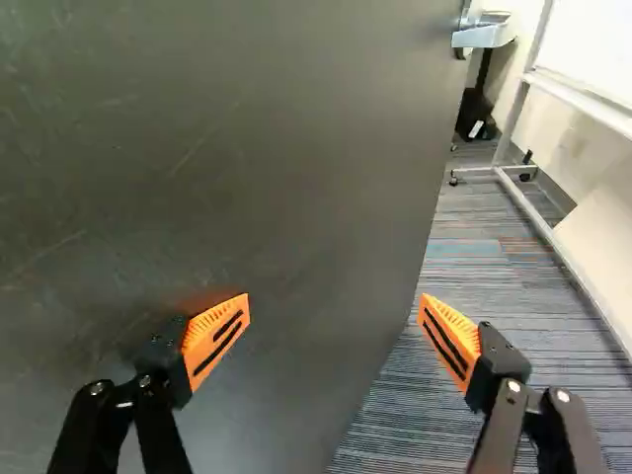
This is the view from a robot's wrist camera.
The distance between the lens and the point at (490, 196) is 158.9 cm.
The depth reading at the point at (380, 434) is 78.7 cm.
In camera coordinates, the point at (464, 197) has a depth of 161.9 cm.
